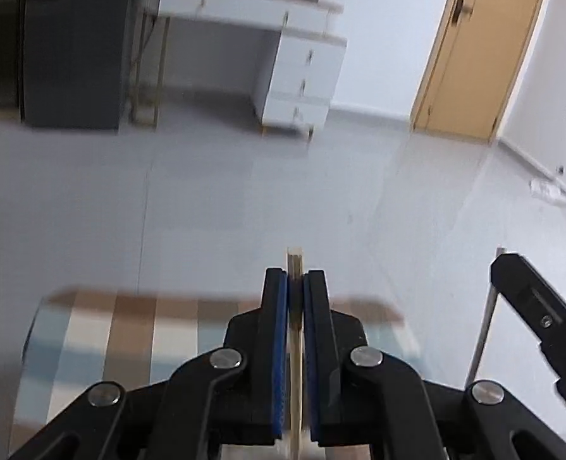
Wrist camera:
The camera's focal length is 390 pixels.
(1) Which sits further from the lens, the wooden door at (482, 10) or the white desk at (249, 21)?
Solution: the wooden door
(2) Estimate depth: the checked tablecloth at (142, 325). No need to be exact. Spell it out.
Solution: fifty-two centimetres
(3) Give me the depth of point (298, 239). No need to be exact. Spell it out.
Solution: one hundred thirty-six centimetres
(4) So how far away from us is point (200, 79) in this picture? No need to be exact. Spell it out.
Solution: two hundred twelve centimetres
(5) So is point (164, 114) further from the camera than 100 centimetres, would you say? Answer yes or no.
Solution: yes
